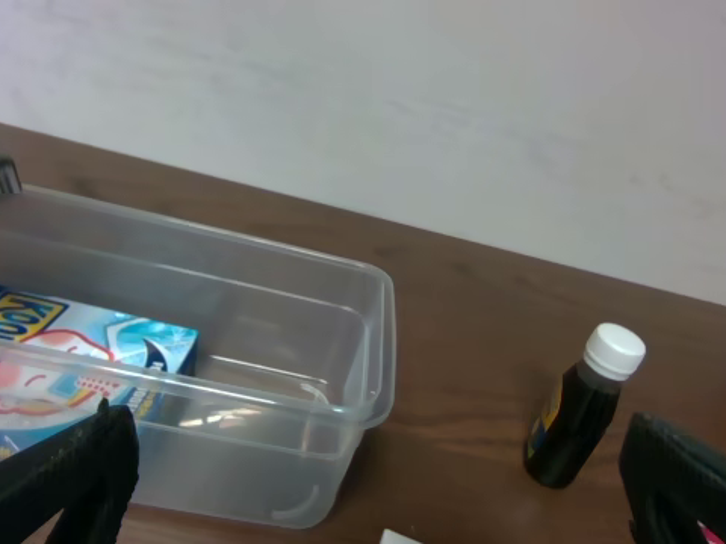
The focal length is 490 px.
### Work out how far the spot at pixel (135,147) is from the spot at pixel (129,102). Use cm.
5.3 centimeters

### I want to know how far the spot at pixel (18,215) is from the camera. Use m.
0.305 meters

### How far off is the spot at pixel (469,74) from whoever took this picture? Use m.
0.526 meters

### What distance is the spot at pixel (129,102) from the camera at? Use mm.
568 millimeters

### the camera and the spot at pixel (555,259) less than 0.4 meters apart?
no

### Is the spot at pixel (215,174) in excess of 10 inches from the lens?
yes

